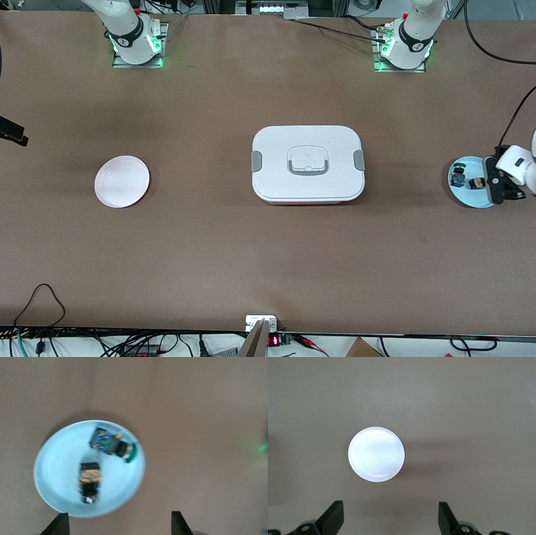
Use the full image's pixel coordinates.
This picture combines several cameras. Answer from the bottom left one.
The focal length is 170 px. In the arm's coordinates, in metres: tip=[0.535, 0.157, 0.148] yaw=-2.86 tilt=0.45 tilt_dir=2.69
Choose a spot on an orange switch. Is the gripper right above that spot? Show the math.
Orange switch: at (89, 483)
Where the gripper would land: (94, 452)
Gap right in the image ≈ -0.018 m
Gap up in the image ≈ -0.041 m
Image right, in the arm's axes = (cos(yaw), sin(yaw)) = (cos(-2.86), sin(-2.86)) = (-0.961, -0.278)
Image up, in the arm's axes = (-sin(yaw), cos(yaw)) = (0.278, -0.961)
Move = gap right · image right + gap up · image up = -0.018 · (-0.961, -0.278) + (-0.041) · (0.278, -0.961) = (0.006, 0.044) m
New position = tip + move = (0.535, 0.157) + (0.006, 0.044) = (0.541, 0.201) m
Distance to move = √(0.006² + 0.044²) = 0.044 m
Lined up (within 0.02 m)? 0.044 ≥ 0.02, so no
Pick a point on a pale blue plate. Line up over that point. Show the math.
Pale blue plate: at (59, 470)
Where the gripper would land: (94, 452)
Gap right in the image ≈ -0.062 m
Gap up in the image ≈ -0.021 m
Image right, in the arm's axes = (cos(yaw), sin(yaw)) = (cos(-2.86), sin(-2.86)) = (-0.961, -0.278)
Image up, in the arm's axes = (-sin(yaw), cos(yaw)) = (0.278, -0.961)
Move = gap right · image right + gap up · image up = -0.062 · (-0.961, -0.278) + (-0.021) · (0.278, -0.961) = (0.054, 0.037) m
New position = tip + move = (0.535, 0.157) + (0.054, 0.037) = (0.589, 0.194) m
Distance to move = √(0.054² + 0.037²) = 0.065 m
Lined up before moving (within 0.02 m)? 0.065 ≥ 0.02, so no
